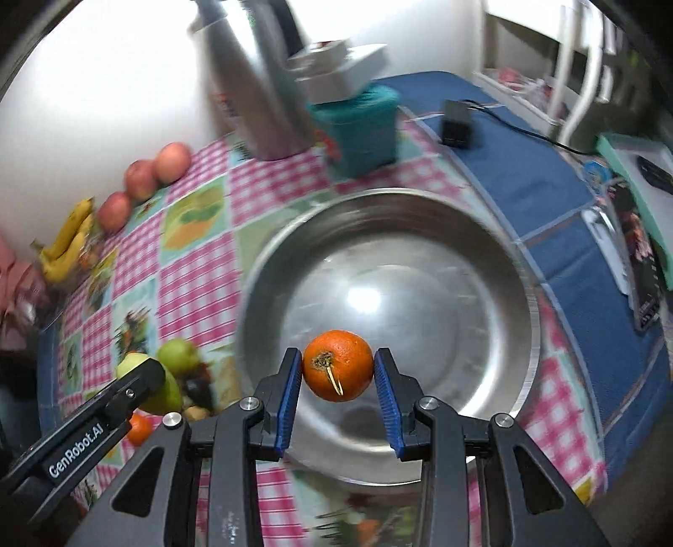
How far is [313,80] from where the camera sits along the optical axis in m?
0.169

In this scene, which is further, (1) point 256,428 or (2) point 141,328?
(2) point 141,328

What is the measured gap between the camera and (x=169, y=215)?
321mm

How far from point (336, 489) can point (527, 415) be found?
0.520 ft

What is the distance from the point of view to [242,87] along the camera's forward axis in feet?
0.693

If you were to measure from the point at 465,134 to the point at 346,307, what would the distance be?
24.4 centimetres

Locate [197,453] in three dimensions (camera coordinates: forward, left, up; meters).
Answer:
(0.060, 0.043, -0.051)

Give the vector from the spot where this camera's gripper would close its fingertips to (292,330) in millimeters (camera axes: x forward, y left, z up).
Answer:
(86, 37, 2)

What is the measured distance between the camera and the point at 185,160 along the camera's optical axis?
13.41 inches

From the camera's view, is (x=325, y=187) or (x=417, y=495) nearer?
(x=417, y=495)

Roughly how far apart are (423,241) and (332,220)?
0.083m

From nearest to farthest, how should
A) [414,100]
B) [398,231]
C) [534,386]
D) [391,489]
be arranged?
[391,489] < [534,386] < [398,231] < [414,100]

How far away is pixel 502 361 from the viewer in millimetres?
161

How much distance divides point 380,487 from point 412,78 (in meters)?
0.584

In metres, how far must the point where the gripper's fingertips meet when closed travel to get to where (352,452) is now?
0.088

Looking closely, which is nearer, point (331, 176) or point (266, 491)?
point (266, 491)

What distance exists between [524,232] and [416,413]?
229mm

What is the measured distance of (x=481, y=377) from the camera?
16.6 cm

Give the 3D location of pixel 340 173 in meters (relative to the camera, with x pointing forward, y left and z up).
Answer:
(0.274, -0.005, 0.132)

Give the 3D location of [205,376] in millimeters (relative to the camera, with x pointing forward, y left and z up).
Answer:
(216, 126, -84)

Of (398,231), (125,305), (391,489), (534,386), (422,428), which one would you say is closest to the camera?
(422,428)

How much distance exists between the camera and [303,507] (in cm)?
15.0

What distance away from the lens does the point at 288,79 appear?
0.716ft

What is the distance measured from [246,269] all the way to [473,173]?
10.61 inches

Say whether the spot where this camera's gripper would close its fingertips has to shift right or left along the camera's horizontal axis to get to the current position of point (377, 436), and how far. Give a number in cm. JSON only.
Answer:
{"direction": "right", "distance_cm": 3.1}

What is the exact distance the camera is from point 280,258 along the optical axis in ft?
0.708

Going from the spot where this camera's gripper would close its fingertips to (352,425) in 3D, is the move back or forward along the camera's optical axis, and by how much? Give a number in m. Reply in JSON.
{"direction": "forward", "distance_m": 0.048}
